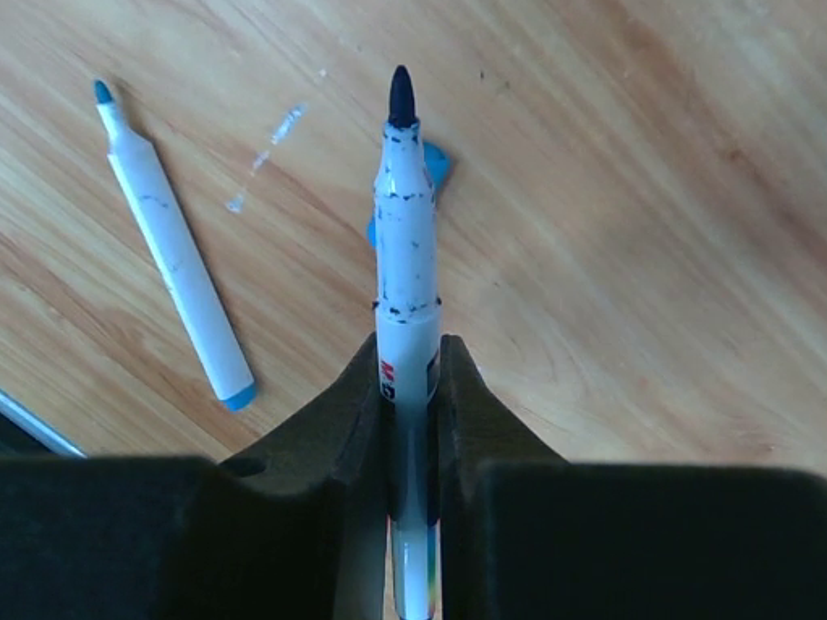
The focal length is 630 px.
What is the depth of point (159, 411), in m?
0.239
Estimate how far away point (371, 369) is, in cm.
11.7
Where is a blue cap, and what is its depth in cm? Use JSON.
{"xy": [235, 402], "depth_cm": 21.4}
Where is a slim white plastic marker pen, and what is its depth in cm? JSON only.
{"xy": [135, 162], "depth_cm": 18.3}
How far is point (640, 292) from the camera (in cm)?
17.5
